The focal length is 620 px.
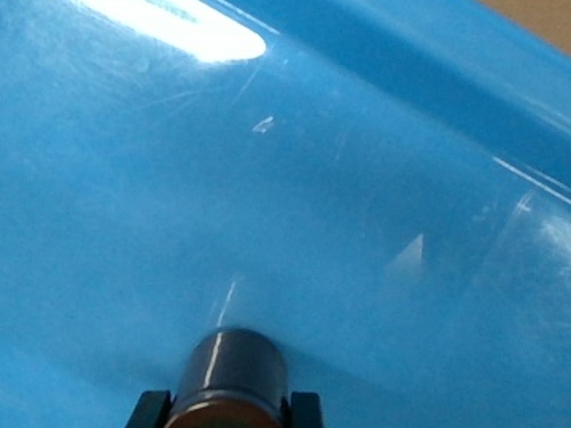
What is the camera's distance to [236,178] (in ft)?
0.545

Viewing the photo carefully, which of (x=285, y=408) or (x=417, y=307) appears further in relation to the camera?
(x=417, y=307)

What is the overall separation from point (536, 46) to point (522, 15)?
0.039 metres

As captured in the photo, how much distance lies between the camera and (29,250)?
0.172m

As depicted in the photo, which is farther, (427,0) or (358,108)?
(358,108)

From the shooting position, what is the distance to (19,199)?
0.554ft

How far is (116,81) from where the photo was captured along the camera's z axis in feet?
0.530

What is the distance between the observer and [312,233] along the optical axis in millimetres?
169

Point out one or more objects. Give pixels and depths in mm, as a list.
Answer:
- blue tray (422, 228): 168 mm
- capacitor (226, 404): 136 mm

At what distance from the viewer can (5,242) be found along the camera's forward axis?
0.171m

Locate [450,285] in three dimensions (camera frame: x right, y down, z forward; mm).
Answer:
(45, 20, 171)

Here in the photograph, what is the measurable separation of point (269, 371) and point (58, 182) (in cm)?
7.7

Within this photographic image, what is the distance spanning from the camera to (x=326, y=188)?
6.53 inches

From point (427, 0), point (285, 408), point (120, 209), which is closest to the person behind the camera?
point (427, 0)

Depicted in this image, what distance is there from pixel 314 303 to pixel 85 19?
9.7 cm

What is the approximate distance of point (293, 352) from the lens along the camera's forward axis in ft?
0.577

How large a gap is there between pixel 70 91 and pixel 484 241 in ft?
0.387

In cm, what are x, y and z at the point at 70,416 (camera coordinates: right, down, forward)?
(-6.4, 6.1, 18.2)
